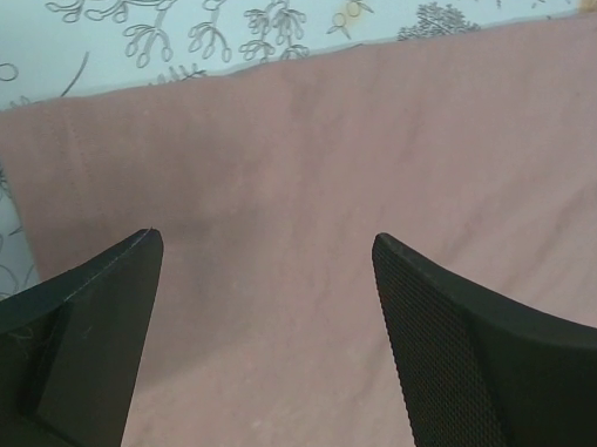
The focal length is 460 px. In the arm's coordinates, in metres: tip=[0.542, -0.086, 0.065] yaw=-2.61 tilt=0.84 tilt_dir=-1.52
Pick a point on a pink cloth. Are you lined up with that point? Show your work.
Pink cloth: at (494, 147)
Where the gripper would land if it went straight down: (213, 213)
Error right in the image ~ 0.166 m
Error up in the image ~ 0.023 m
Image right, in the arm's axes = (cos(yaw), sin(yaw)) = (cos(-2.61), sin(-2.61)) = (-0.862, -0.507)
Image up, in the arm's axes = (-sin(yaw), cos(yaw)) = (0.507, -0.862)
Move = error right * image right + error up * image up = 0.166 * (-0.862, -0.507) + 0.023 * (0.507, -0.862) = (-0.131, -0.104) m
Goal = tip + move = (0.542, -0.086) + (-0.131, -0.104) = (0.411, -0.190) m
Distance to move = sqrt((-0.131)**2 + (-0.104)**2) = 0.167 m
Lined up (within 0.02 m)? 0.167 >= 0.02, so no
